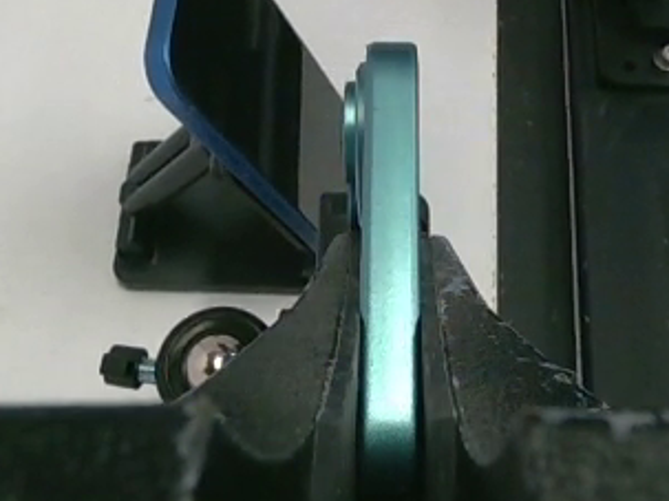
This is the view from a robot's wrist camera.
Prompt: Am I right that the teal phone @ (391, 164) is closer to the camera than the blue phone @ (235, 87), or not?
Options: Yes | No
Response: Yes

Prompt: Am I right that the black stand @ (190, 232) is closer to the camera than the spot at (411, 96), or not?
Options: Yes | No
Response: No

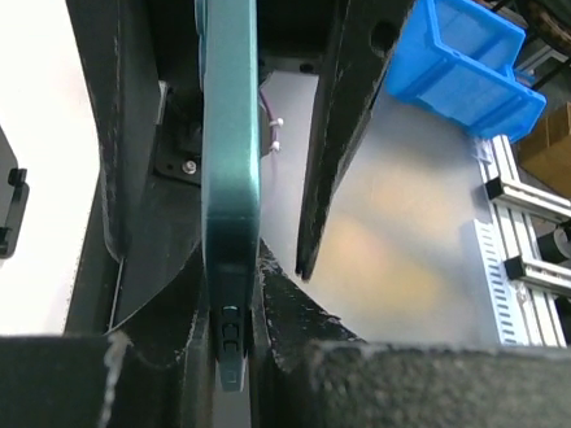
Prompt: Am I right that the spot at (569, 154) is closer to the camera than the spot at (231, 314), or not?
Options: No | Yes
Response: No

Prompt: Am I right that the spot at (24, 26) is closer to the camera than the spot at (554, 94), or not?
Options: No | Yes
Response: Yes

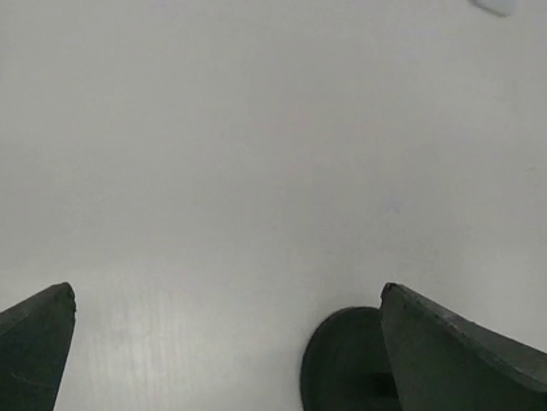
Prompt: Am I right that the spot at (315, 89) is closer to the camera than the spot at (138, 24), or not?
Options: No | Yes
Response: No

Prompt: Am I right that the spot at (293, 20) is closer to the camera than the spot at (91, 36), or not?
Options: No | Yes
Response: No

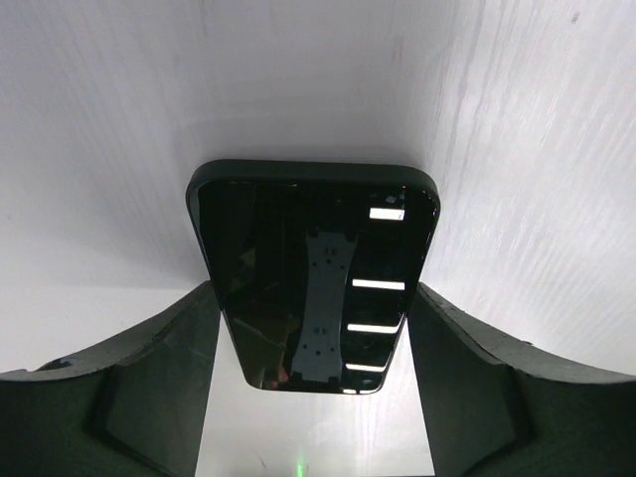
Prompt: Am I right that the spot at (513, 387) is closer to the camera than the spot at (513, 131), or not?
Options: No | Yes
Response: Yes

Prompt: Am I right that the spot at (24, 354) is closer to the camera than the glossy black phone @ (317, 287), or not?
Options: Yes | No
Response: No

